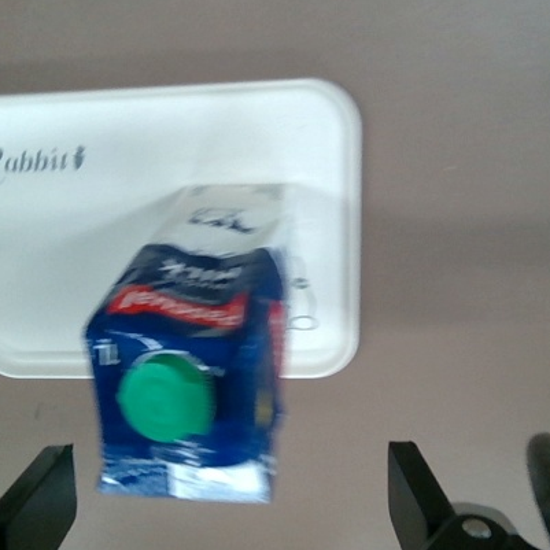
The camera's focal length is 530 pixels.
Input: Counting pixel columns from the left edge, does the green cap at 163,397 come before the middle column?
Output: yes
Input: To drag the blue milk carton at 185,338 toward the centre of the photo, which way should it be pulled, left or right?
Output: right
